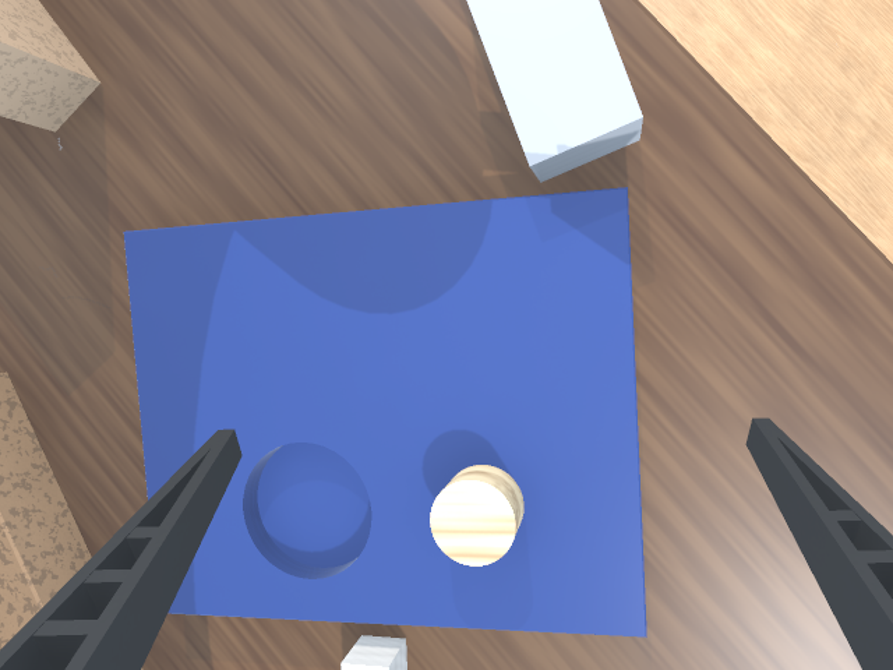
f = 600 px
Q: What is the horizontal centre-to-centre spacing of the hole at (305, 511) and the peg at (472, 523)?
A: Approximately 0.06 meters.
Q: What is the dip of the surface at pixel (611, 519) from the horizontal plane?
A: Approximately 0°.
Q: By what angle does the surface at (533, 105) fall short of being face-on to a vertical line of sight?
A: Approximately 0°.
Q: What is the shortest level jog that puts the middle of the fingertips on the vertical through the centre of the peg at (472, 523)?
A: Approximately 0.04 meters.
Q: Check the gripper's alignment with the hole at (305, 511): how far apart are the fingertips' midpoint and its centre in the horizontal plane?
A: Approximately 0.09 meters.
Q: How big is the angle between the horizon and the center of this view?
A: Approximately 74°.
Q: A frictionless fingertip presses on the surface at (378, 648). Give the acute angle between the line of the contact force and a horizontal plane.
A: Approximately 0°.
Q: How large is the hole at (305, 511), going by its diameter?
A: Approximately 0.05 meters.
